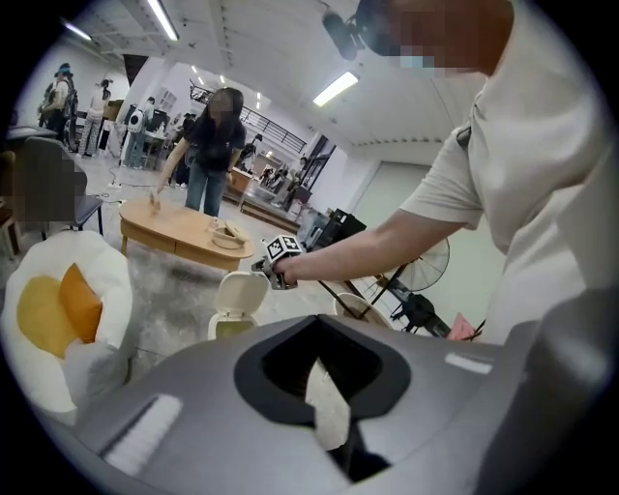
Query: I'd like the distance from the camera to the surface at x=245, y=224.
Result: In this image, the depth of the surface at x=245, y=224 is roughly 2.47 m.
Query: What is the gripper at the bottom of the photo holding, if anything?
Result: It doesn't appear to be holding anything.
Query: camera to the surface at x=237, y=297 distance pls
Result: The camera is separated from the surface at x=237, y=297 by 0.52 m.
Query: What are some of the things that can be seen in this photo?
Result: There are people, a wooden table, a white padded seat with cushions, a bin with its lid up, a fan and ceiling lights.
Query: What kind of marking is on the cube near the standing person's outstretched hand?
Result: Black and white square marker patterns
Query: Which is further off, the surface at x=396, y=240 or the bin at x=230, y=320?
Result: Depth comparison of the surface at x=396, y=240 and the bin at x=230, y=320: the farther is the bin at x=230, y=320.
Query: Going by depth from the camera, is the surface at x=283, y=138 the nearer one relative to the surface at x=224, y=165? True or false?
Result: False.
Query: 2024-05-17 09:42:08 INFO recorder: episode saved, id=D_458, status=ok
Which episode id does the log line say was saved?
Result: The saved episode id is D_458.
